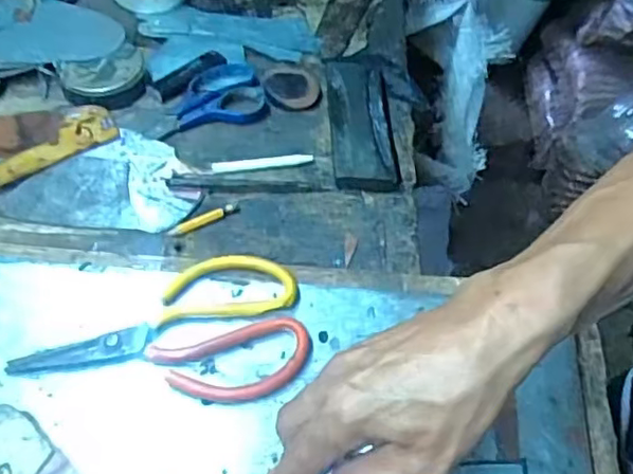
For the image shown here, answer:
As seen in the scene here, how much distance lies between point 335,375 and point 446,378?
5.4 cm

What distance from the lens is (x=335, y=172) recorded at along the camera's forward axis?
0.536 meters

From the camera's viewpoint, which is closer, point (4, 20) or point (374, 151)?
point (374, 151)

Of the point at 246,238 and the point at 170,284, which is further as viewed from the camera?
the point at 246,238

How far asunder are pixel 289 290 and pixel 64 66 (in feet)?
1.033

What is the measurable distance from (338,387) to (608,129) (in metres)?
1.416

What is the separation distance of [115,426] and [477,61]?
29.17 inches

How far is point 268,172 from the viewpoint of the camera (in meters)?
0.543

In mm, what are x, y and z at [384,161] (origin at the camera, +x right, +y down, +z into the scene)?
(58, -64, 546)

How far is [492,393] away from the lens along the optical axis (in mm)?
288

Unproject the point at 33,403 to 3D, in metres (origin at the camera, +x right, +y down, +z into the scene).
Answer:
(-0.172, 0.101, 0.392)

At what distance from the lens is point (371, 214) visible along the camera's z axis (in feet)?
1.726

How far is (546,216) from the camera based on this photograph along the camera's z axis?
167.4 cm

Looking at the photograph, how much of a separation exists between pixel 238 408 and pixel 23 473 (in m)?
0.125

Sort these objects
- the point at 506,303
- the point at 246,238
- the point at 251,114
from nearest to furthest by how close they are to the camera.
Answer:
the point at 506,303 → the point at 246,238 → the point at 251,114

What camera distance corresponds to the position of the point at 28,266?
45.1 centimetres

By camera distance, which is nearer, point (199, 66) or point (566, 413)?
point (566, 413)

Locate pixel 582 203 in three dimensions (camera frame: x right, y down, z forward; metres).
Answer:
(0.135, -0.017, 0.327)

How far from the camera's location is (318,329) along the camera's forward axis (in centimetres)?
42.4

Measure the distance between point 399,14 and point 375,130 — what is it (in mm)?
238

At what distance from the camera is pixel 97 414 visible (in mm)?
392

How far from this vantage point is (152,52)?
2.075 ft

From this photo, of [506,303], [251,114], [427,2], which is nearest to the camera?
[506,303]
